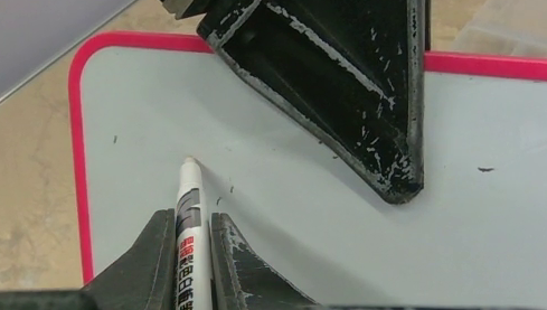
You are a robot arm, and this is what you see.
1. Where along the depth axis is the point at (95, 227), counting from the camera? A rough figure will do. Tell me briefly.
Looking through the camera, the point at (95, 227) is about 22 cm away.
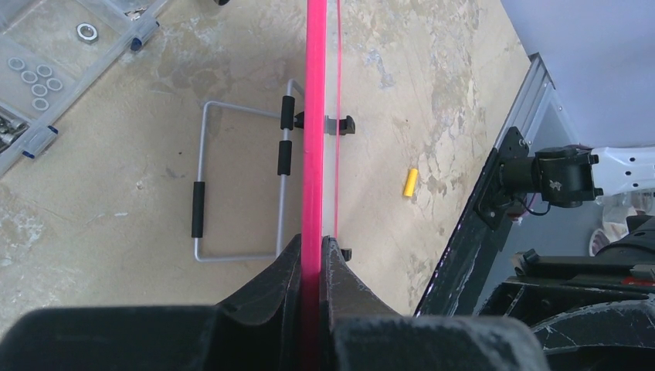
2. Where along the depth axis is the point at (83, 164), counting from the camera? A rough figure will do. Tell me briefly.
Looking through the camera, the point at (83, 164) is about 27 cm away.
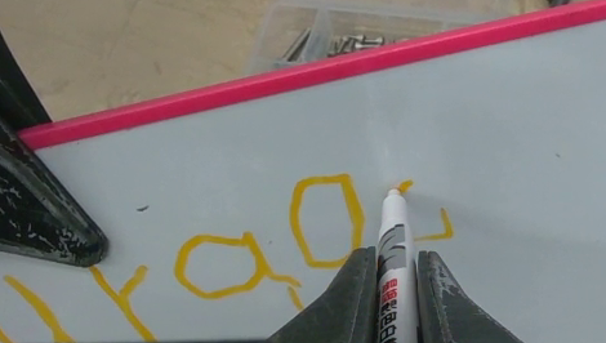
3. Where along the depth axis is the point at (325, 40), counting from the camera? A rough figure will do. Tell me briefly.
Looking through the camera, the point at (325, 40) is about 49 cm away.
